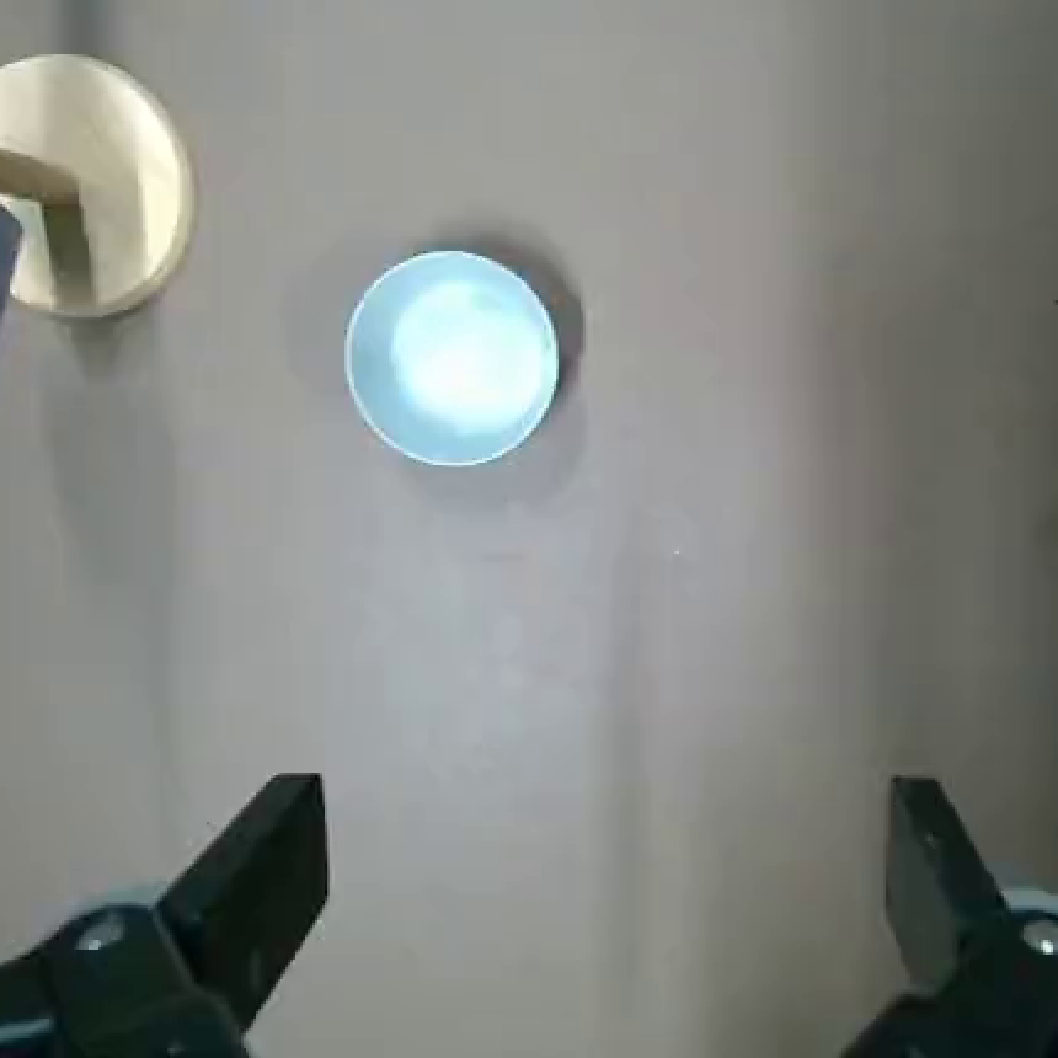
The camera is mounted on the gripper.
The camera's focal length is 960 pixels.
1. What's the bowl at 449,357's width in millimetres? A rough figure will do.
122
